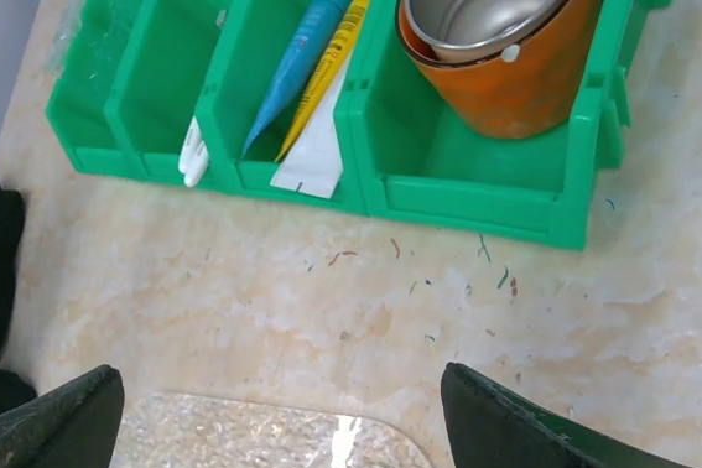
Seen from the wrist camera, the orange steel-lined mug is offset from the fingertips by 4.3 inches right.
Counting only the direction the gripper points, the green plastic compartmented bin near (399, 117) is ahead of the jaw tips by 7.6 inches.
The orange steel-lined mug lies ahead of the gripper tips, along the gripper axis, by 6.4 inches.
To grasp the green plastic compartmented bin near (399, 117), the jaws have to slide right.
